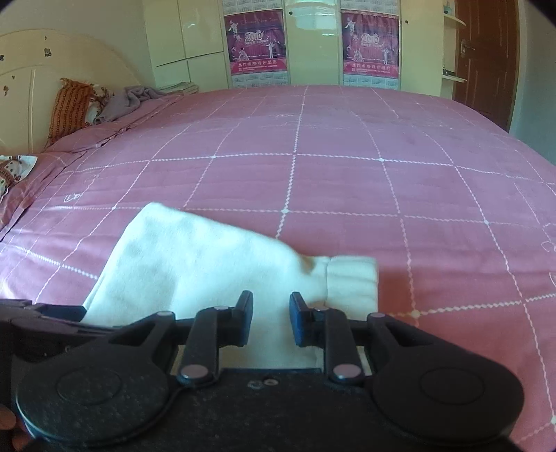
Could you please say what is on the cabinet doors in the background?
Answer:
There are pink posters on the cabinet doors.
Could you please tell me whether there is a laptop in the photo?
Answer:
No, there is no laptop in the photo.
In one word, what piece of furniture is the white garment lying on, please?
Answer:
Bed
Could you check if the bed @ [347, 173] is closer to the camera than 30 inches? (yes/no)
Answer:
yes
Are the camera and the orange pillow @ [70, 107] separated by more than 10 inches? (yes/no)
Answer:
yes
